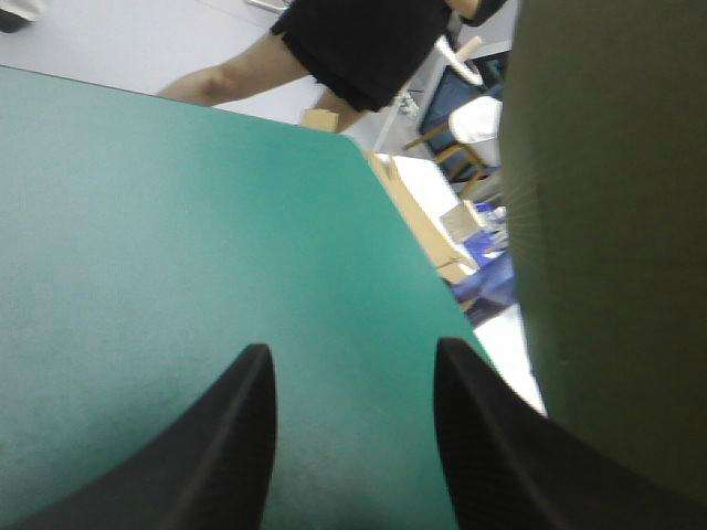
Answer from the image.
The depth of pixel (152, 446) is 7.9 cm.
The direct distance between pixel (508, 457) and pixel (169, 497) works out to 4.3 cm.
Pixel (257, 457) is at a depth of 10.0 cm.
